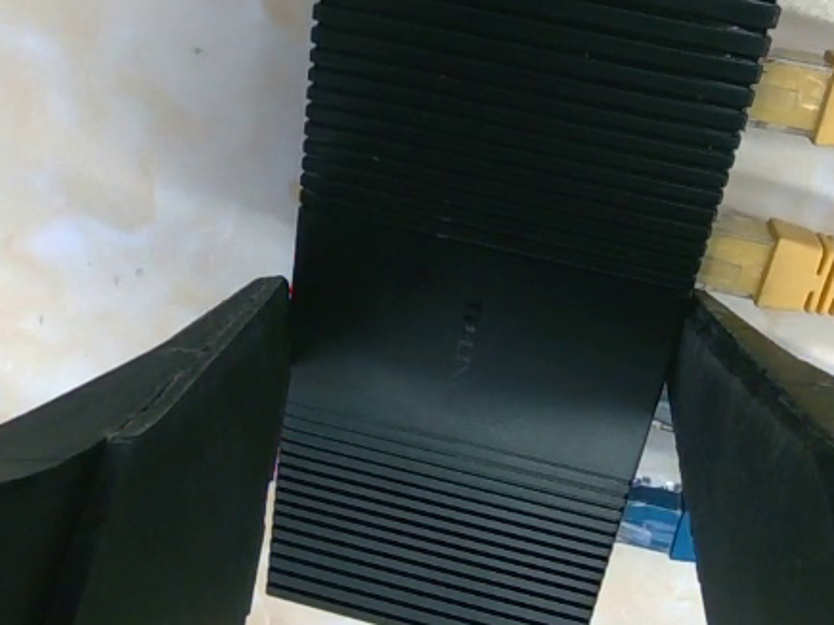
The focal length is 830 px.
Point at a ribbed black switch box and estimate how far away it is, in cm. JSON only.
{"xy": [536, 58], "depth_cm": 11.5}
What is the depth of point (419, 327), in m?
0.138
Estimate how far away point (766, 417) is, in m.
0.093
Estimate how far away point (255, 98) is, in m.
0.158
